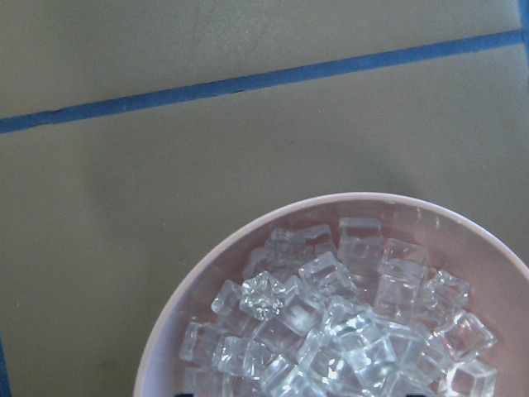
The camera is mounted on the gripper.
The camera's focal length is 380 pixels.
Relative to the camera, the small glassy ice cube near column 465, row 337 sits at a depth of 21.6 centimetres.
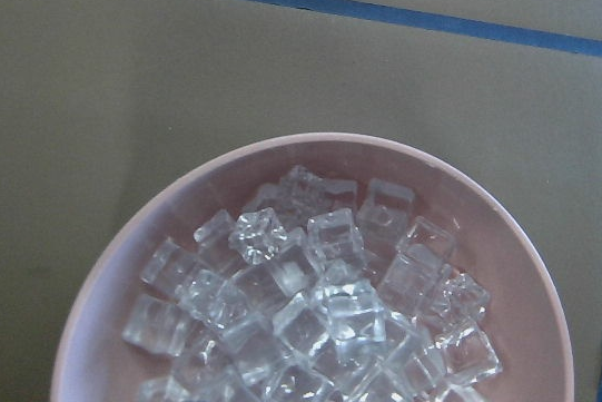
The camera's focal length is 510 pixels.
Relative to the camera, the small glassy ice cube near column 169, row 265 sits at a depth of 23.8 centimetres.
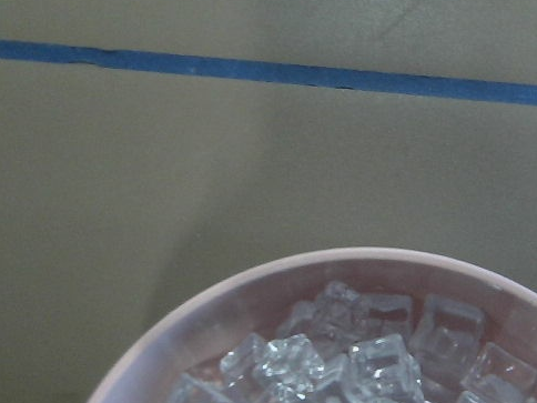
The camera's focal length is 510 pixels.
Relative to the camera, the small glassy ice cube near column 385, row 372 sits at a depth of 19.6 centimetres.
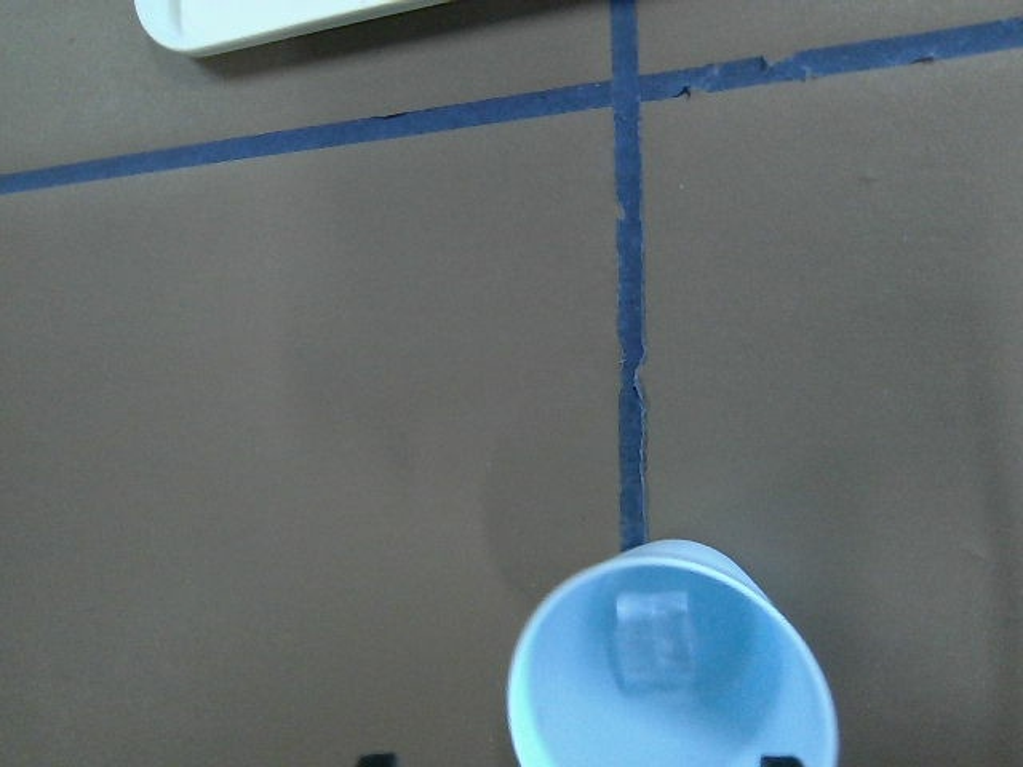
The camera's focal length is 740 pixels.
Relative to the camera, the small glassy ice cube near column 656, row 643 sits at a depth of 24.5 centimetres.
